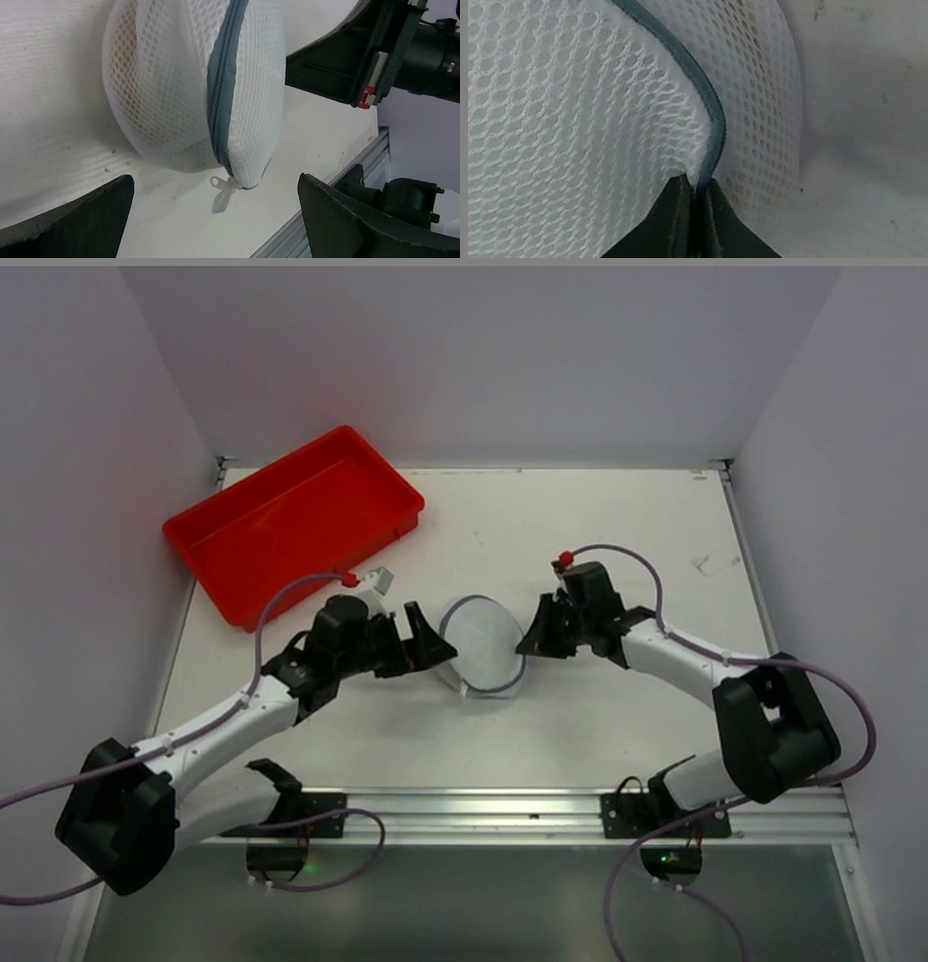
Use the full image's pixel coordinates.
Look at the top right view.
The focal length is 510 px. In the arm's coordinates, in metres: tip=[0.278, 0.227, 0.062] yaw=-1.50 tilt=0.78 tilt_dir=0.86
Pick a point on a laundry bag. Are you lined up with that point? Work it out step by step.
Laundry bag: pixel (468, 77)
Spot straight below the gripper: (779, 118)
Offset right in the image: about -0.035 m
Offset up in the image: about 0.034 m
Image right, in the arm's axes = (cos(yaw), sin(yaw)) = (cos(-1.50), sin(-1.50)) = (0.071, -0.997)
Image up, in the arm's axes = (-sin(yaw), cos(yaw)) = (0.997, 0.071)
Move = offset right * image right + offset up * image up = -0.035 * (0.071, -0.997) + 0.034 * (0.997, 0.071) = (0.031, 0.037) m
New position = tip + move = (0.278, 0.227) + (0.031, 0.037) = (0.309, 0.264) m
Distance to move = sqrt(0.031^2 + 0.037^2) = 0.048 m
Lined up (within 0.02 m)? 0.048 >= 0.02, so no
